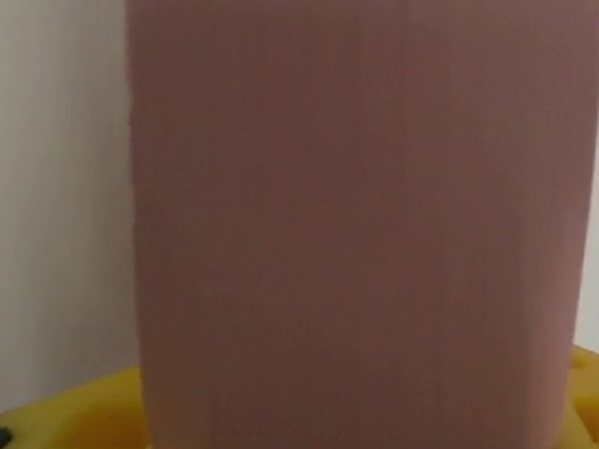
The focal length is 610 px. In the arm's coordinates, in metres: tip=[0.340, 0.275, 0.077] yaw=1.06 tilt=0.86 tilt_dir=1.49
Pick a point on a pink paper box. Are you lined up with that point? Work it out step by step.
Pink paper box: at (361, 124)
Where the gripper would land, going straight down: (183, 277)
Error right in the picture ≈ -0.026 m, after correcting for the viewing angle (in raw pixels, the point is right of the landing spot)
Error up in the picture ≈ 0.043 m
Picture right, in the arm's axes = (cos(yaw), sin(yaw)) = (cos(1.06), sin(1.06)) = (0.489, 0.872)
Picture up, in the arm's axes = (-sin(yaw), cos(yaw)) = (-0.872, 0.489)
Move = error right × picture right + error up × picture up = -0.026 × (0.489, 0.872) + 0.043 × (-0.872, 0.489) = (-0.050, -0.002) m
New position = tip + move = (0.340, 0.275) + (-0.050, -0.002) = (0.290, 0.273) m
Length of the move = √((-0.050)² + (-0.002)²) = 0.050 m
Lined up (within 0.02 m)? 0.050 ≥ 0.02, so no
